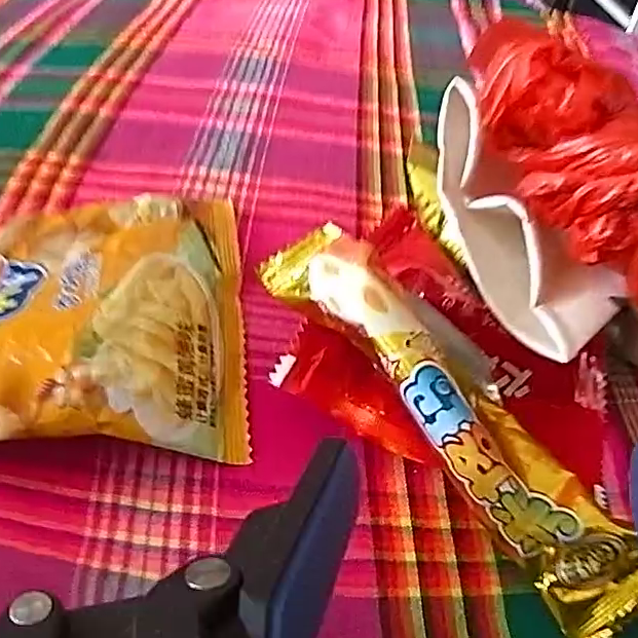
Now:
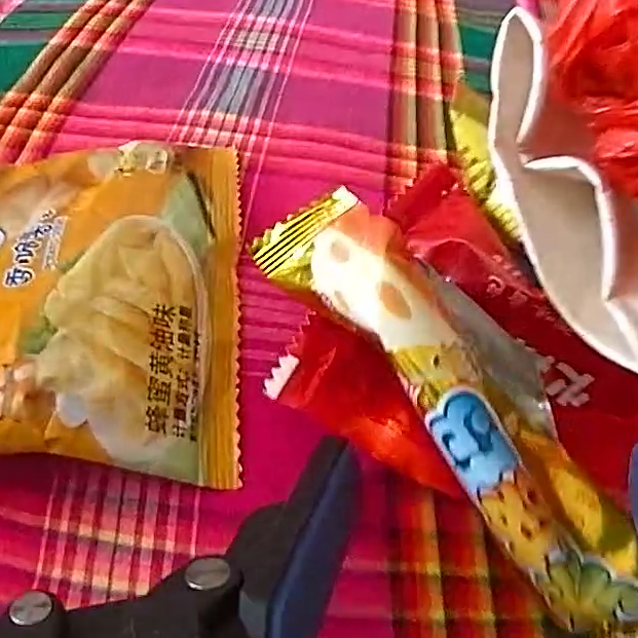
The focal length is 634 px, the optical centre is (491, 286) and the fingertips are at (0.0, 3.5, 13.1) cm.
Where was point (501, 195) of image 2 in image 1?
[450, 230]
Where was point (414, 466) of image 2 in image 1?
[389, 439]
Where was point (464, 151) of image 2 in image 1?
[420, 196]
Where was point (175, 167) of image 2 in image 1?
[183, 216]
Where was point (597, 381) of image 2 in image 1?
[535, 375]
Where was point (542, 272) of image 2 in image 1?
[484, 288]
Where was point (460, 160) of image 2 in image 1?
[417, 204]
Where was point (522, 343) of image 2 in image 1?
[474, 344]
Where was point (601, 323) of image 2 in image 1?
[531, 325]
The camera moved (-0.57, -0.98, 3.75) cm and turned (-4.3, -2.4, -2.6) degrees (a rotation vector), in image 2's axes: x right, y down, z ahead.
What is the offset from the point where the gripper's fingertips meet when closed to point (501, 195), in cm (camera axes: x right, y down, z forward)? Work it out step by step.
Same point in image 1: (450, 230)
Lens distortion: small
With the camera's turn undone = (450, 230) rotated by (4.3, 2.4, 2.6) degrees = (480, 181)
Shift in x = 480 - 501 = -21 px
Pixels from centre = 480 - 491 = -11 px
Depth = (focal length × move right - pixels from centre × move ahead) / shift = (634 × (-0.57) - (-11) × 3.75) / (-21) = (-361.38 - (-41.25)) / (-21) = -320.13 / (-21) = 15.2 cm
Right of the camera = (x - centre x) × depth / focal length = (501 - 491) × 15.2 / 634 = 0.2 cm
Down from the camera = (y - centre y) × depth / focal length = (195 - 286) × 15.2 / 634 = -2.2 cm
From the fingertips = (right, down, depth) - fingertips = (0.2, -2.2, 15.2) - (0.0, 3.5, 13.1) = (0.2, -5.7, 2.1) cm
Is that point where the fingertips would close? no
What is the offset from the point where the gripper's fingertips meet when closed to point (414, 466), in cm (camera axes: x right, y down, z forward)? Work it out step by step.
Same point in image 1: (389, 439)
Lens distortion: small
With the camera's turn undone = (389, 439) rotated by (4.3, 2.4, 2.6) degrees = (412, 385)
Shift in y = 385 - 466 = -81 px
Pixels from centre = 385 - 286 = 99 px
Depth = (focal length × move down - pixels from centre × move ahead) / shift = (634 × (-0.98) - 99 × 3.75) / (-81) = (-621.32 - 371.25) / (-81) = -992.57 / (-81) = 12.3 cm
Right of the camera = (x - centre x) × depth / focal length = (414 - 491) × 12.3 / 634 = -1.5 cm
Down from the camera = (y - centre y) × depth / focal length = (466 - 286) × 12.3 / 634 = 3.5 cm
From the fingertips = (right, down, depth) - fingertips = (-1.5, 3.5, 12.3) - (0.0, 3.5, 13.1) = (-1.5, 0.0, -0.8) cm
Is that point where the fingertips would close? yes
